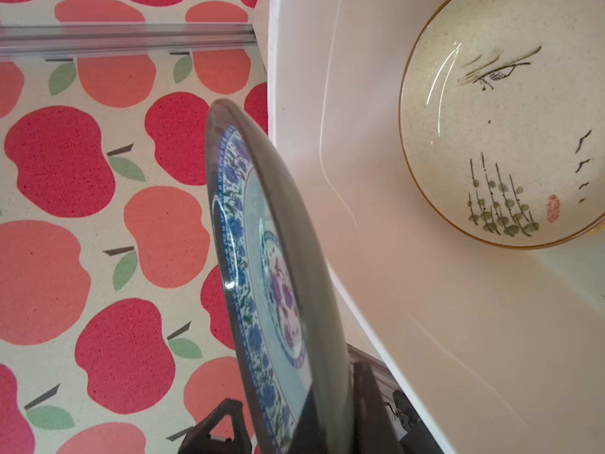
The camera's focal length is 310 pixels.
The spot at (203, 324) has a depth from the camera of 26 inches.
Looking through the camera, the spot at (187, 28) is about 26 inches away.
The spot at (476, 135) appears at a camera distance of 9 inches.
